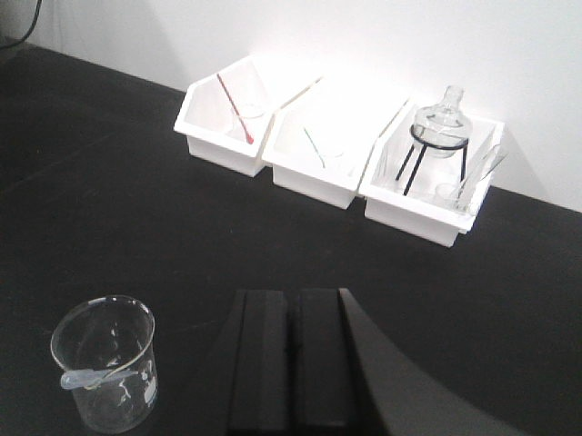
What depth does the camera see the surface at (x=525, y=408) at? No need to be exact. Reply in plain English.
The distance from the camera to the surface at (x=525, y=408) is 0.44 m.

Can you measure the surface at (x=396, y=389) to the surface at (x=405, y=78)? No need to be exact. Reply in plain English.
In the real scene, the surface at (x=396, y=389) and the surface at (x=405, y=78) are separated by 0.73 m, point to point.

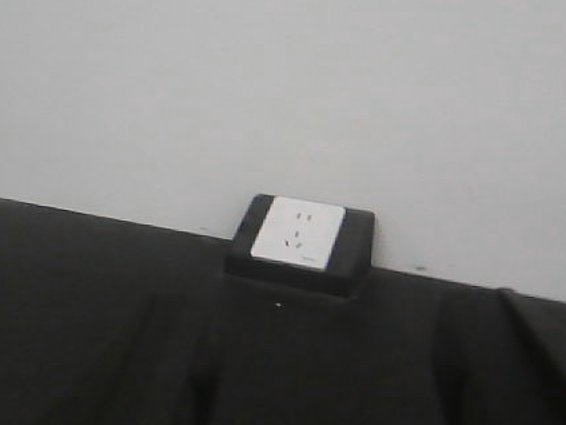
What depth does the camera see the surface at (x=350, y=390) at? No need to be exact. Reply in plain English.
The distance from the camera to the surface at (x=350, y=390) is 0.55 m.

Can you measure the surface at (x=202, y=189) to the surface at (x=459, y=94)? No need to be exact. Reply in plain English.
In the real scene, the surface at (x=202, y=189) and the surface at (x=459, y=94) are separated by 0.33 m, point to point.

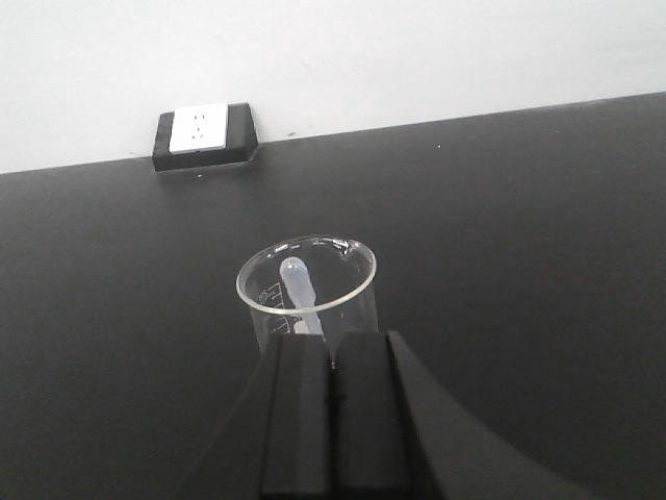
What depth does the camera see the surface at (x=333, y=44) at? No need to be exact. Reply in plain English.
The distance from the camera to the surface at (x=333, y=44) is 0.77 m.

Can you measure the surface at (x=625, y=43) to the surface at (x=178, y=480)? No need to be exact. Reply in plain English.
In the real scene, the surface at (x=625, y=43) and the surface at (x=178, y=480) are separated by 0.80 m, point to point.

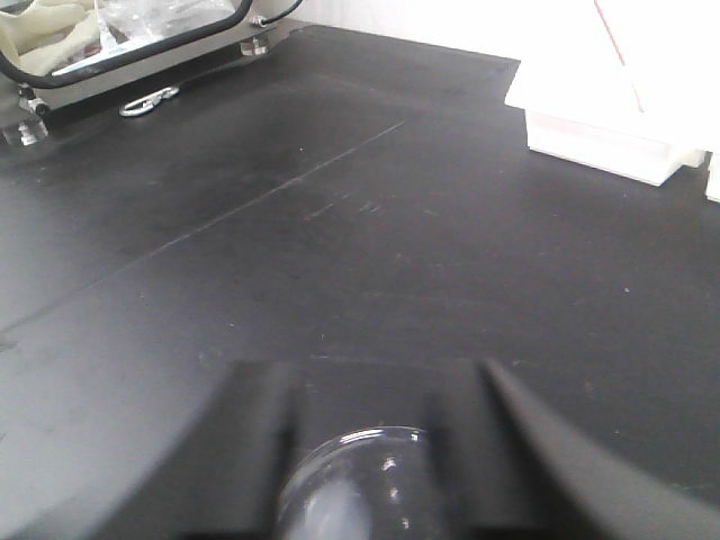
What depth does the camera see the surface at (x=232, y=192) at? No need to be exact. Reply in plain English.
The distance from the camera to the surface at (x=232, y=192) is 0.55 m.

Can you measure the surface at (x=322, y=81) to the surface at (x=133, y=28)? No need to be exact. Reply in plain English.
In the real scene, the surface at (x=322, y=81) and the surface at (x=133, y=28) are separated by 0.27 m, point to point.

